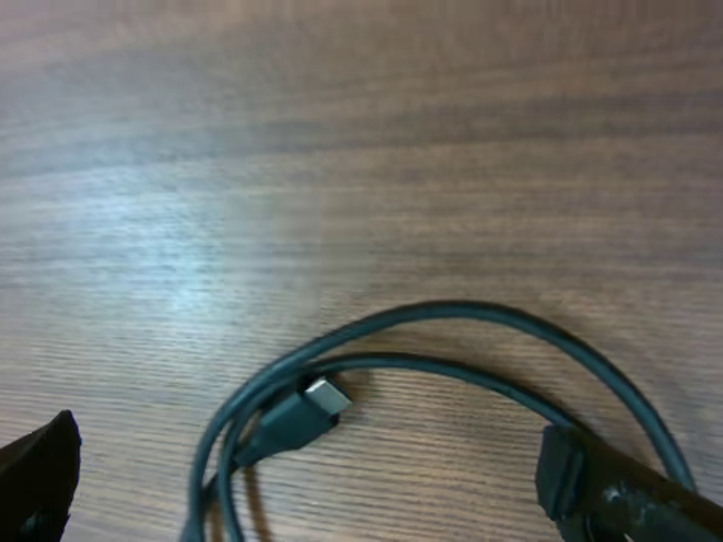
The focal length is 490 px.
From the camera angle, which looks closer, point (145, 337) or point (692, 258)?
point (692, 258)

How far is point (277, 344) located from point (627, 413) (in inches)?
4.67

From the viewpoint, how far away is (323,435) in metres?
0.181

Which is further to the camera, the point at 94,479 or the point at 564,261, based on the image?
the point at 94,479

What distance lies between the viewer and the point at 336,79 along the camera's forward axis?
0.600ft

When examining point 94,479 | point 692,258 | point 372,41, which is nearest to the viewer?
point 692,258

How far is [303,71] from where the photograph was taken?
0.610ft

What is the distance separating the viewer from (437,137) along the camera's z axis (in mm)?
174

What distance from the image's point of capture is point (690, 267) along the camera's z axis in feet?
0.514

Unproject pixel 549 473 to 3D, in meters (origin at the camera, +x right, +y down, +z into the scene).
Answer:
(0.037, 0.040, 0.100)

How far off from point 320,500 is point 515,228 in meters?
0.120

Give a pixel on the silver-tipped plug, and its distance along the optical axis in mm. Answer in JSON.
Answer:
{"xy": [326, 396], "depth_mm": 168}

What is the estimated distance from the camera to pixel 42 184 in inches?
8.38

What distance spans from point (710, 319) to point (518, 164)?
0.240 feet

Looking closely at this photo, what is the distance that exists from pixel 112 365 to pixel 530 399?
0.167 metres

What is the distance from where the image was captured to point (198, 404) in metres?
0.192

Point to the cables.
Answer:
(442, 312)

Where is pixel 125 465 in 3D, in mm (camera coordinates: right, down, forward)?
(-101, 83, 199)

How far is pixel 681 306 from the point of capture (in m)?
0.157
